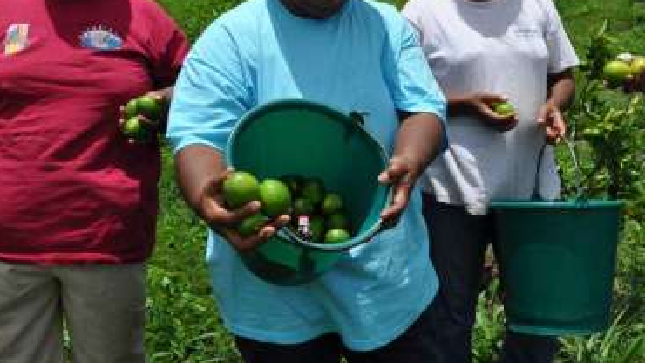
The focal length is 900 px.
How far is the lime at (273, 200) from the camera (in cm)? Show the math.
Edges: (275, 178), (275, 217)
True size ≈ 7.0 cm
Size in pixels = 217 - 178 = 39 px
Depth = focal length × true size / size in pixels = 900 × 7.0 / 39 = 161.5 cm
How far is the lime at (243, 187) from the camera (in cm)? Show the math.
Edges: (221, 189), (259, 189)
True size ≈ 6.6 cm
Size in pixels = 259 - 221 = 38 px
Depth = focal length × true size / size in pixels = 900 × 6.6 / 38 = 156.3 cm
